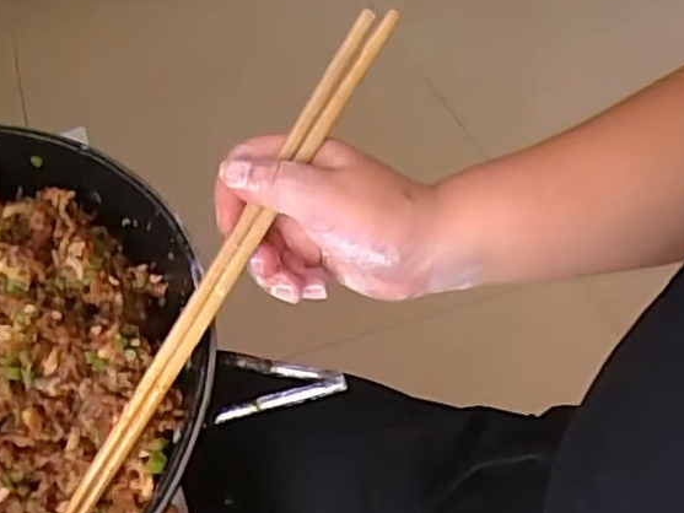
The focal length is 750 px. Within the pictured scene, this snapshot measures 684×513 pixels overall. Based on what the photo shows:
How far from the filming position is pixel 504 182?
0.35m

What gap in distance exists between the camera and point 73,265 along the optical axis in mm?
385

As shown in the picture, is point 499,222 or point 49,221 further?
point 49,221

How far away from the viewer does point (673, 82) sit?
37.5cm

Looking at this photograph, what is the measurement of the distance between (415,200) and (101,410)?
181 mm

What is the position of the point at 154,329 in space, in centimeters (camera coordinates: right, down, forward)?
(-10.3, 4.0, 41.0)

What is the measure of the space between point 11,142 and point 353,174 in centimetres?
22.5

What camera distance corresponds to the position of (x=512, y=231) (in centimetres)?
35.2

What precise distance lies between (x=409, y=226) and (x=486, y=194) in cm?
4.4

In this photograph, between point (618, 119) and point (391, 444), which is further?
point (391, 444)

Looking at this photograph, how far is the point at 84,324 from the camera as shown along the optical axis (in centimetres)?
38.7

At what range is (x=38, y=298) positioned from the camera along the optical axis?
0.37 m

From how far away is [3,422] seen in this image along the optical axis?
1.132 feet

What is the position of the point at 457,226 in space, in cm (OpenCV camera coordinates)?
(5.2, -1.4, 34.2)

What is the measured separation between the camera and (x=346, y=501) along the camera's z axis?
1.495 ft

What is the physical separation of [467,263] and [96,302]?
191mm

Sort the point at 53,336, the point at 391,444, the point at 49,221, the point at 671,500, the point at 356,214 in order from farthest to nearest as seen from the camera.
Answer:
the point at 391,444 > the point at 49,221 > the point at 53,336 > the point at 356,214 > the point at 671,500

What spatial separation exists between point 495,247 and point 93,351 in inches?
7.87

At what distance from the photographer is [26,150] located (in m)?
0.43

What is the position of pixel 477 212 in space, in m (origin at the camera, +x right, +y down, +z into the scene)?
(0.062, -0.020, 0.347)

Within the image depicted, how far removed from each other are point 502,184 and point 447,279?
51 millimetres

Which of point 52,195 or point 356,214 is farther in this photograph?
point 52,195

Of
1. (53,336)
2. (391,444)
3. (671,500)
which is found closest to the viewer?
(671,500)
